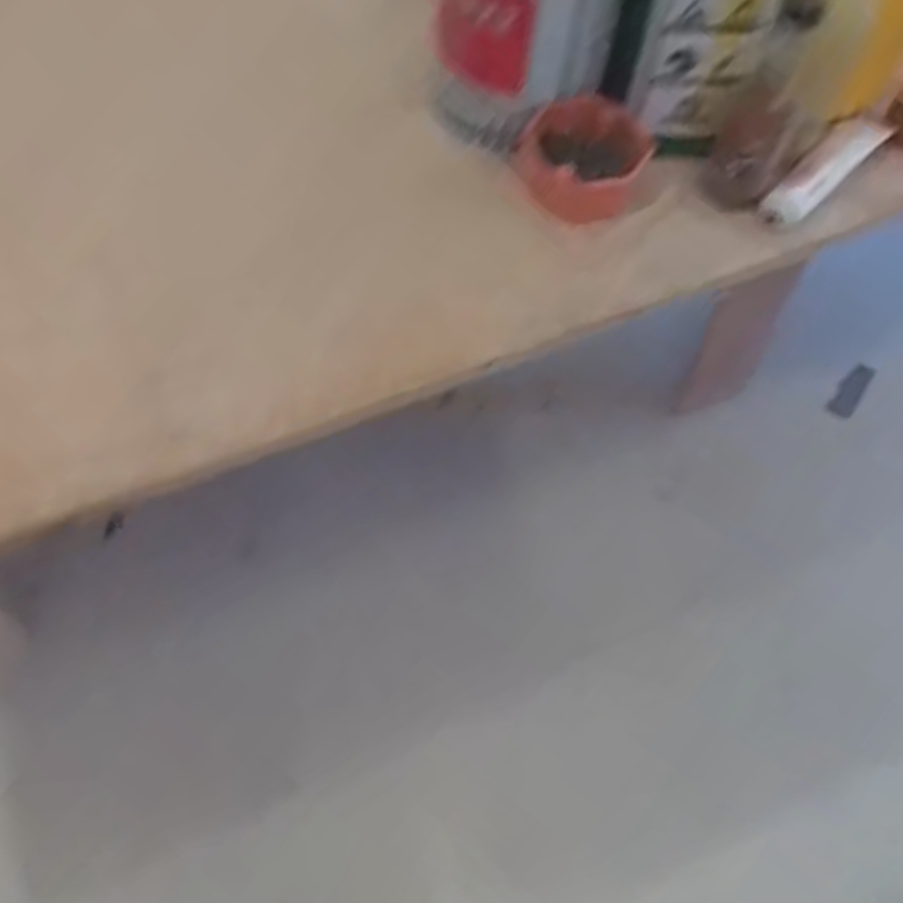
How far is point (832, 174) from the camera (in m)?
0.921
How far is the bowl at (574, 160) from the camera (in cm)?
90.6
